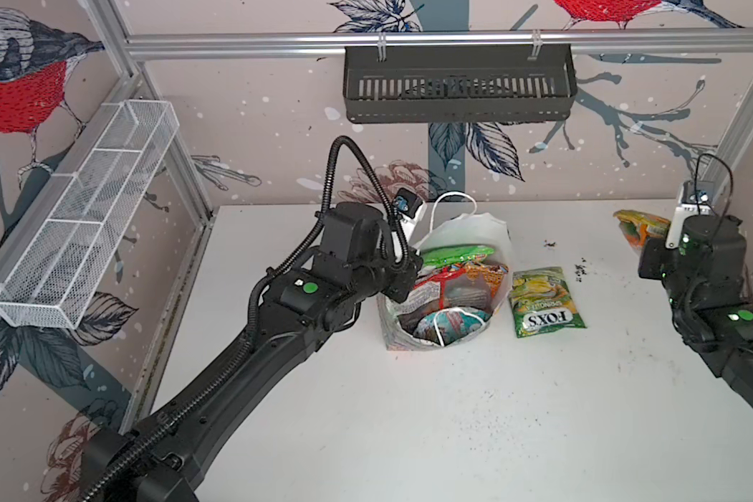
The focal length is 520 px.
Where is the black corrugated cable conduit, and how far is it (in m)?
(318, 221), 0.600 m
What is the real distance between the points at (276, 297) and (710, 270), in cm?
47.7
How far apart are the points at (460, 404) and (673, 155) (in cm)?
74.0
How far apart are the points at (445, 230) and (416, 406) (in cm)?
32.7
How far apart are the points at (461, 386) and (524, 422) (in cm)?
12.6
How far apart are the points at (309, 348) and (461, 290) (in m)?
0.41
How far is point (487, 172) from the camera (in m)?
1.22
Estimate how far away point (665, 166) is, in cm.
119.4
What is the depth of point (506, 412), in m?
0.91
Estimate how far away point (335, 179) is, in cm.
59.1
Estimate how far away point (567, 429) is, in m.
0.90
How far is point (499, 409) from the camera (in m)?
0.92
